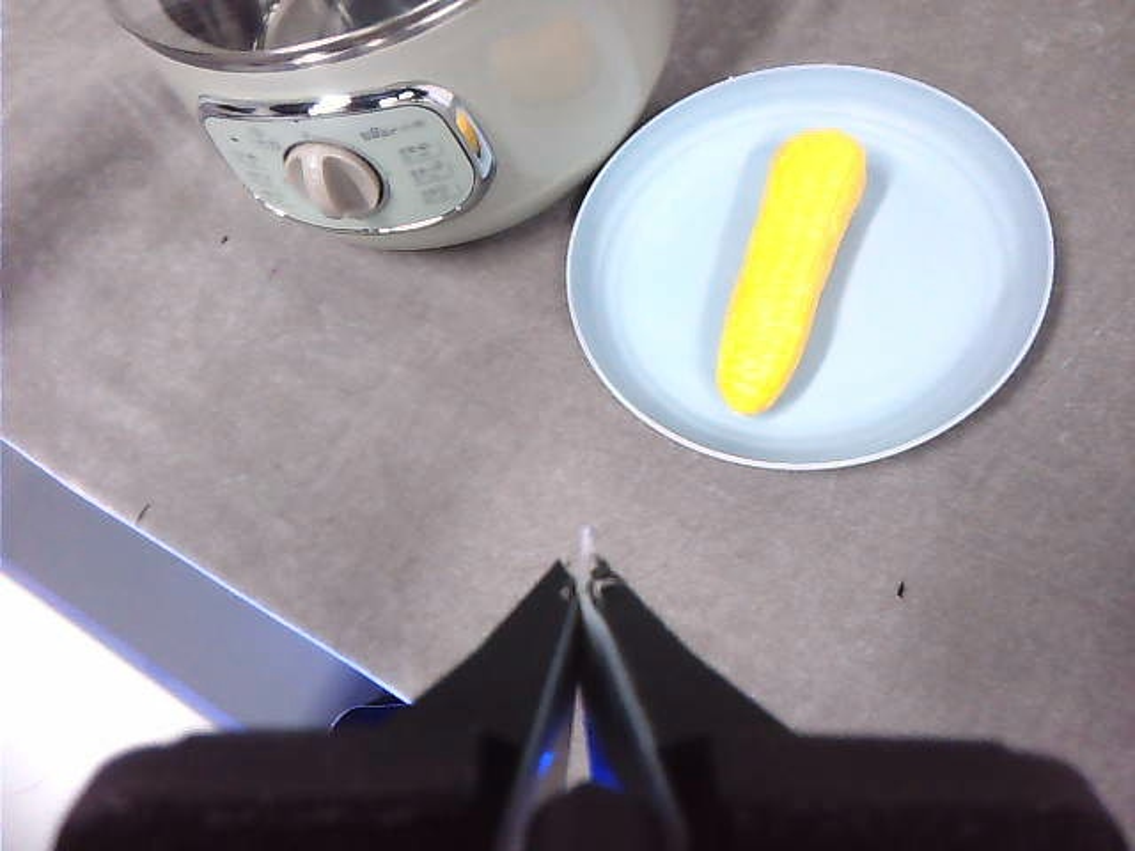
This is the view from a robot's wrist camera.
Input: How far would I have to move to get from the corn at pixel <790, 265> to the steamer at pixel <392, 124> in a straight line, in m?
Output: 0.168m
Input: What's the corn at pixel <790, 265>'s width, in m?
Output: 0.036m
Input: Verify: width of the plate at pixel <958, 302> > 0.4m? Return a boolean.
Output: False
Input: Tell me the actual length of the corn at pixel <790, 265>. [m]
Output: 0.131m
